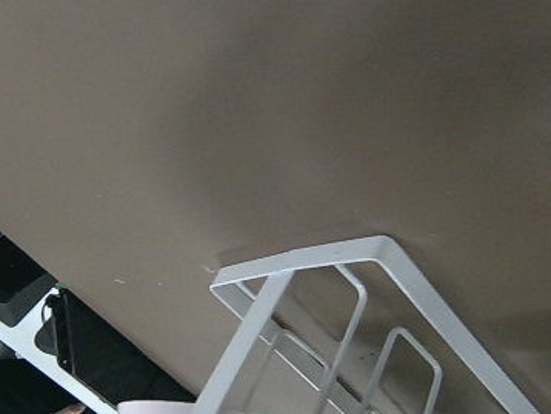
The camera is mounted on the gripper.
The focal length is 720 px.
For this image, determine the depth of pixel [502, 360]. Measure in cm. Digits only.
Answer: 35.5
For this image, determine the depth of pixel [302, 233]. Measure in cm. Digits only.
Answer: 35.1
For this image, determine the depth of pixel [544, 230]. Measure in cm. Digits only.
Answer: 27.6
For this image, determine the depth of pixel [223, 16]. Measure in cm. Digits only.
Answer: 27.0
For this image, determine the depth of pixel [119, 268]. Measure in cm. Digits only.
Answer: 47.9
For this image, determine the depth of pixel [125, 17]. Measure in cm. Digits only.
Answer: 29.5
